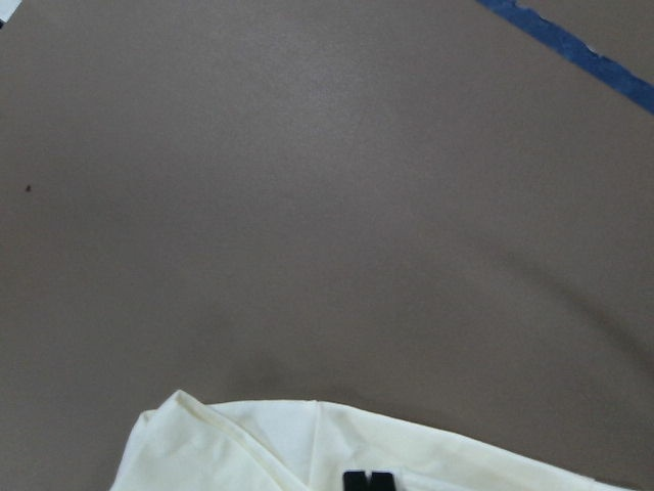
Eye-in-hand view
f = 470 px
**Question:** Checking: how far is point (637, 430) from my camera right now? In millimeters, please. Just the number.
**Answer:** 185

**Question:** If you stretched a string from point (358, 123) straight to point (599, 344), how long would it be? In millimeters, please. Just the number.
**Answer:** 139

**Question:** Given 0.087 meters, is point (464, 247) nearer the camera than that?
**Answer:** no

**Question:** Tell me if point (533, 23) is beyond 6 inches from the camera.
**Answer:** yes

